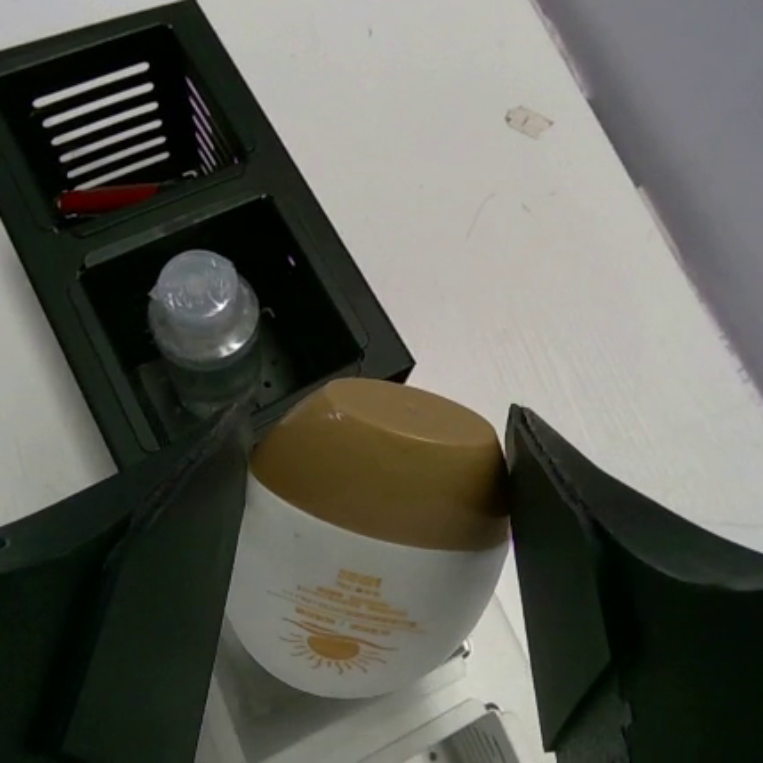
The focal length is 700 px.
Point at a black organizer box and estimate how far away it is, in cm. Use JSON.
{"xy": [137, 96], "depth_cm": 31.4}
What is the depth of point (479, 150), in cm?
45.5
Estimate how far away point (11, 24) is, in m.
0.427
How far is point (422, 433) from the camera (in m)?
0.130
